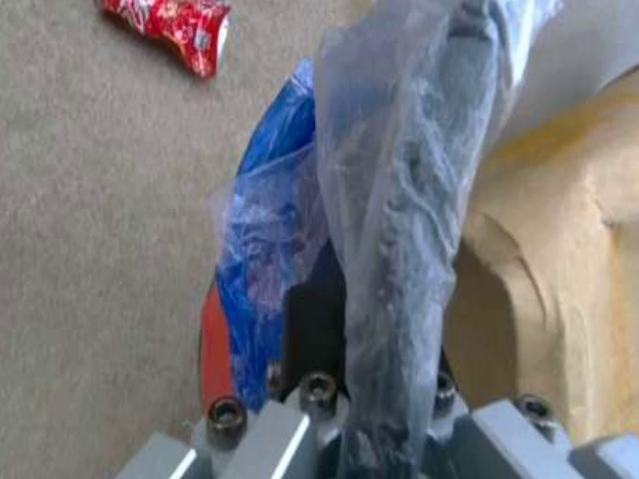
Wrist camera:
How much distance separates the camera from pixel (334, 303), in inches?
4.7

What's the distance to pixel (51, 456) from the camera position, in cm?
31.2

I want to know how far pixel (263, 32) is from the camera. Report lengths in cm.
58.6

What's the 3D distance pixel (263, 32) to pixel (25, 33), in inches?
10.6

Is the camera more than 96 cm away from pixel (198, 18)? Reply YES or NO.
NO

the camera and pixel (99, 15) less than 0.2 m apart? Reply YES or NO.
NO

